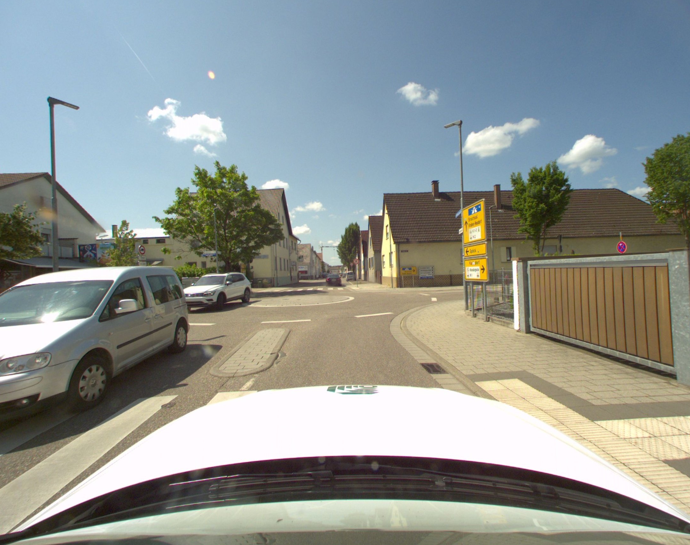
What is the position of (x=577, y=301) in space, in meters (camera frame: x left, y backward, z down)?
(-4.09, -5.38, 0.50)

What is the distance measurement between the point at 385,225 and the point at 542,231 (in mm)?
13232

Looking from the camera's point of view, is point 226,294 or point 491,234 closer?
point 226,294

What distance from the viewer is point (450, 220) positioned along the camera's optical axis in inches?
1092

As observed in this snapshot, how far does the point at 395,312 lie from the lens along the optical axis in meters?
11.0

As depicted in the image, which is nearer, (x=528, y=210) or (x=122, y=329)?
(x=122, y=329)

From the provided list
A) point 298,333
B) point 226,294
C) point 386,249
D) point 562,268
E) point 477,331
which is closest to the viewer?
point 562,268

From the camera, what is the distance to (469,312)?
9663 millimetres

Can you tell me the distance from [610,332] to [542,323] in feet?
5.26

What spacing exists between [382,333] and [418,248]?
19.7 m

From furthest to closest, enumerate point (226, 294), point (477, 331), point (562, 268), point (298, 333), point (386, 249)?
point (386, 249), point (226, 294), point (298, 333), point (477, 331), point (562, 268)

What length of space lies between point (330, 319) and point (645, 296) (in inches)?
292

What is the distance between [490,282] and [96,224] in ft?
120

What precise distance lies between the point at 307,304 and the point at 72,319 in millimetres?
10475

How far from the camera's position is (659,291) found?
3978mm

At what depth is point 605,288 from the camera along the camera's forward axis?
4810mm

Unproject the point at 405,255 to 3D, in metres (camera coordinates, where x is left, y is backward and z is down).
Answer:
(-5.18, -26.15, -1.43)

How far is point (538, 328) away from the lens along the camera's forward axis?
7.02 metres

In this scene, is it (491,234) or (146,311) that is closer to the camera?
(146,311)

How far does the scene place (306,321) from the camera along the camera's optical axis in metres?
9.64

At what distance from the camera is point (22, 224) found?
8.62 meters

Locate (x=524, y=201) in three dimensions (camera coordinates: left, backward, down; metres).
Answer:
(-14.41, -24.43, -5.56)

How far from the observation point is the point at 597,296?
16.3ft
